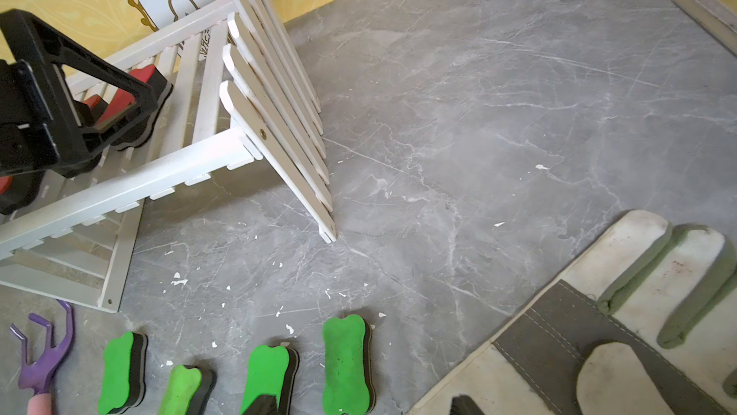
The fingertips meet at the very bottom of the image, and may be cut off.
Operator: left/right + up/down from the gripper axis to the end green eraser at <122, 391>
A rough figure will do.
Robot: Left: 23 cm, down: 16 cm.
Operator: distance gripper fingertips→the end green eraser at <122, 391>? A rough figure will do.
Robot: 31 cm.
